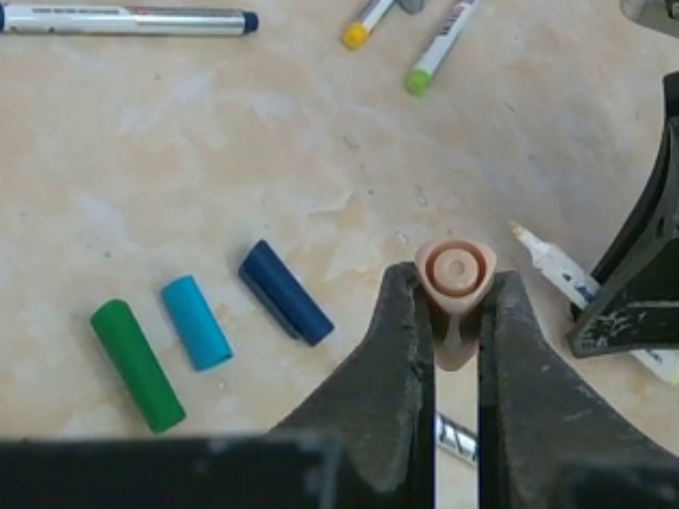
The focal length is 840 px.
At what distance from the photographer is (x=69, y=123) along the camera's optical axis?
30.8 cm

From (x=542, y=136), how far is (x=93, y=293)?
24.1cm

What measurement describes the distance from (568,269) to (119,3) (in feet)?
0.718

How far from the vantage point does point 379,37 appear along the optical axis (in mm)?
402

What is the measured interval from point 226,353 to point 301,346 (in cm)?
3.3

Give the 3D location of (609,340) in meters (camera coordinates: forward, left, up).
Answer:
(0.348, -0.114, -0.037)

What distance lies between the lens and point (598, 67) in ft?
1.567

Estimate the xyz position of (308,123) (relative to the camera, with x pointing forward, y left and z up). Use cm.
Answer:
(35.6, 1.3, 5.5)

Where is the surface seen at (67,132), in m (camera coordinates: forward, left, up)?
(0.306, 0.094, 0.043)

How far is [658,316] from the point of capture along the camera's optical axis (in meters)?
0.331

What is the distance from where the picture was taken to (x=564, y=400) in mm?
87

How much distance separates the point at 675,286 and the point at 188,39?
220 mm

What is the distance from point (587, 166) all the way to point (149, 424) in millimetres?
266

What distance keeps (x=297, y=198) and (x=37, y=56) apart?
107mm

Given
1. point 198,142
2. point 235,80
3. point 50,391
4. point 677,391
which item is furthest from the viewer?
point 677,391

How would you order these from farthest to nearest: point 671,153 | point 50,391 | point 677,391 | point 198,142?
point 677,391 → point 198,142 → point 671,153 → point 50,391

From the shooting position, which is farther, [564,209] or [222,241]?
[564,209]

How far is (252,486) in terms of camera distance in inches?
1.38

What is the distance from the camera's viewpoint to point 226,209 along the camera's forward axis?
32.0cm

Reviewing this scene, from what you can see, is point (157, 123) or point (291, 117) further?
point (291, 117)

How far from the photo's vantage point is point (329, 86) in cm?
37.2

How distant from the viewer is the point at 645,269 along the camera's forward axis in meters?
0.317

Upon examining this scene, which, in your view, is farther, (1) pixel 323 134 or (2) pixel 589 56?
(2) pixel 589 56
